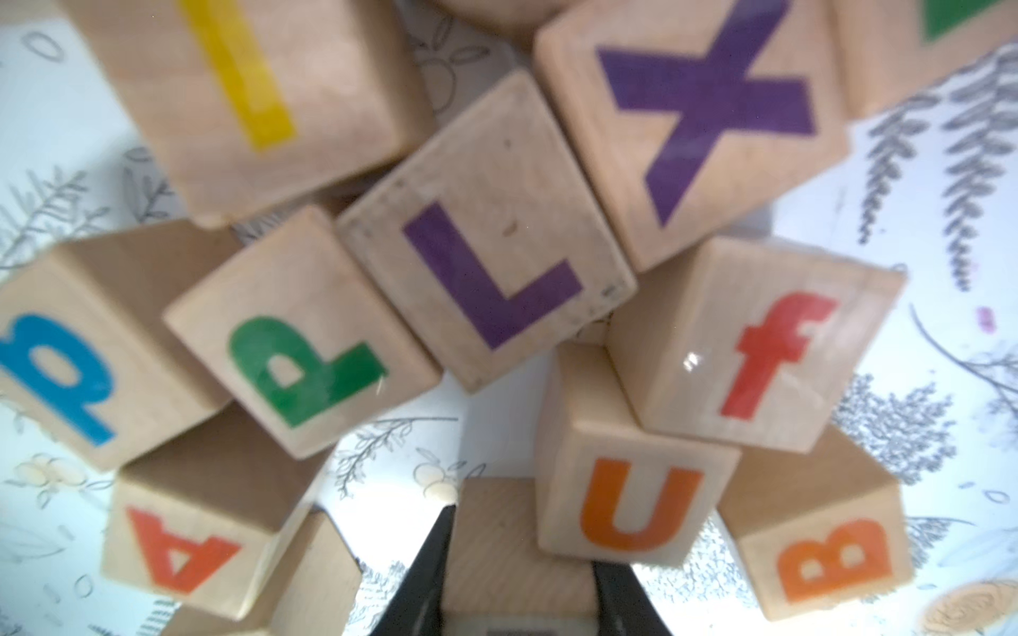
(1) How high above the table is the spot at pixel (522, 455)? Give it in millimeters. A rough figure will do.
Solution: 0
